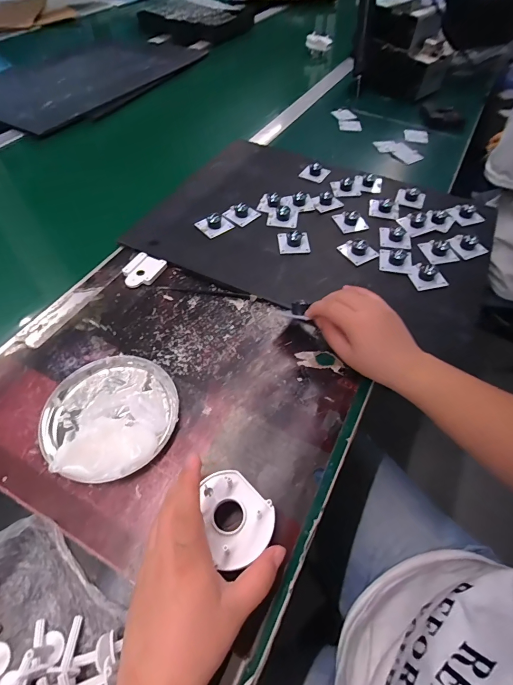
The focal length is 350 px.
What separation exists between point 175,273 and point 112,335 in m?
0.12

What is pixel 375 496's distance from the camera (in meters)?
0.51

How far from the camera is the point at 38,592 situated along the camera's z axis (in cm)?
27.1

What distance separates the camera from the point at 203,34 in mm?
1126

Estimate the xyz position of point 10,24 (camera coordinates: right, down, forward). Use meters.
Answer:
(-0.794, -1.022, 1.129)

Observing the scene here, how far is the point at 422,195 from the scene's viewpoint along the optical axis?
1.868ft

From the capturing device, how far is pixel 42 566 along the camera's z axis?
0.919 ft

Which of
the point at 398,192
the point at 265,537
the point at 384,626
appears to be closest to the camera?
the point at 265,537

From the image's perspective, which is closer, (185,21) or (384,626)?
(384,626)

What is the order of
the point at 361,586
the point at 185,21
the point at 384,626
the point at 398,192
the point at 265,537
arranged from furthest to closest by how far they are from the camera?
the point at 185,21, the point at 398,192, the point at 361,586, the point at 384,626, the point at 265,537

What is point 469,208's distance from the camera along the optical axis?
0.55 m

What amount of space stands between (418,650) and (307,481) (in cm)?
13.4

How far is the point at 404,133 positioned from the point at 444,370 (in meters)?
0.61

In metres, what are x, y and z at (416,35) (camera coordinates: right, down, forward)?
(0.355, -0.680, 0.777)

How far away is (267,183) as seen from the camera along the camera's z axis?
0.59m

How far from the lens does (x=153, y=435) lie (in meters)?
0.34

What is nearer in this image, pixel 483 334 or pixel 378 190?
pixel 378 190

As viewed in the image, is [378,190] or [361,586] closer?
[361,586]

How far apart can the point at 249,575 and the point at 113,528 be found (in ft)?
0.42

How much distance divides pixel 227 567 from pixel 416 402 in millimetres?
231

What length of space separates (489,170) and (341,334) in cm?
68.5

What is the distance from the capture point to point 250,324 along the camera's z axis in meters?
0.43

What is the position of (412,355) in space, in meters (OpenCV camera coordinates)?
(0.159, 0.013, 0.357)
